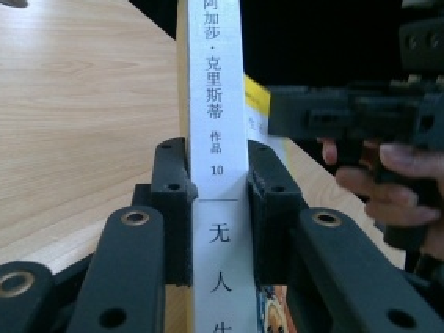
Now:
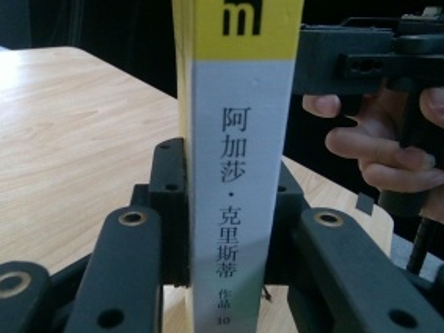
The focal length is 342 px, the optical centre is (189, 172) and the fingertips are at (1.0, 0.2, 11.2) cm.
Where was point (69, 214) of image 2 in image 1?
[105, 161]
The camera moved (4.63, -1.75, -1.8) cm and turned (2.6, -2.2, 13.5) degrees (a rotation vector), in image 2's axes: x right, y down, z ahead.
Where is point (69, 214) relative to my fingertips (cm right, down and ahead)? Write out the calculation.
Same point in image 1: (105, 161)
Lens distortion: small
Without the rotation = (105, 161) rotated by (-2.6, 2.2, -13.5) degrees = (120, 195)
Shift in x = 120 - 69 = 51 px
Pixels from centre = 120 - 189 = -69 px
Depth = (focal length * move right - pixels from centre * move ahead) / shift = (342 * 4.63 - (-69) * (-1.8)) / 51 = (1583.46 - 124.2) / 51 = 1459.26 / 51 = 28.6 cm
Right of the camera = (x - centre x) * depth / focal length = (69 - 189) * 28.6 / 342 = -10.0 cm
Down from the camera = (y - centre y) * depth / focal length = (214 - 172) * 28.6 / 342 = 3.5 cm
Offset = (right, down, depth) - fingertips = (-10.0, 3.5, 28.6) - (1.0, 0.2, 11.2) = (-11.0, 3.3, 17.4) cm
Is that point where the fingertips would close? no
